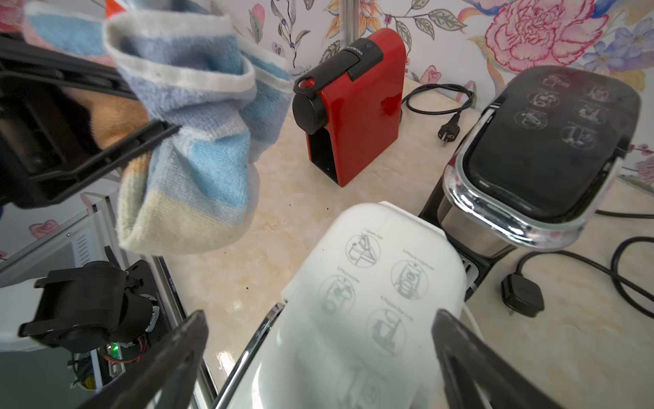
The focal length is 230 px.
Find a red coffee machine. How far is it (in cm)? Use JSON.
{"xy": [348, 94], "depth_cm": 33.8}
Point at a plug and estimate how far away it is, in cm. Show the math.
Pixel: (521, 291)
Edge pixels: (514, 310), (531, 280)
Size in pixels = sqrt((531 - 514)^2 + (310 - 280)^2) = 34 px
Actual size: about 4.7 cm
Distance from the camera = focal length * actual size / size in pixels = 230 * 4.7 / 34 = 31.8 cm
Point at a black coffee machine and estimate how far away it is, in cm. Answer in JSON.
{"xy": [532, 169], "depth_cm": 17.5}
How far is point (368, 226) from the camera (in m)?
0.165
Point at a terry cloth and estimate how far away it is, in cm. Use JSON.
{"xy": [207, 159], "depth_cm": 10.7}
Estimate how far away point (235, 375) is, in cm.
12.9
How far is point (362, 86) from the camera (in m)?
0.347
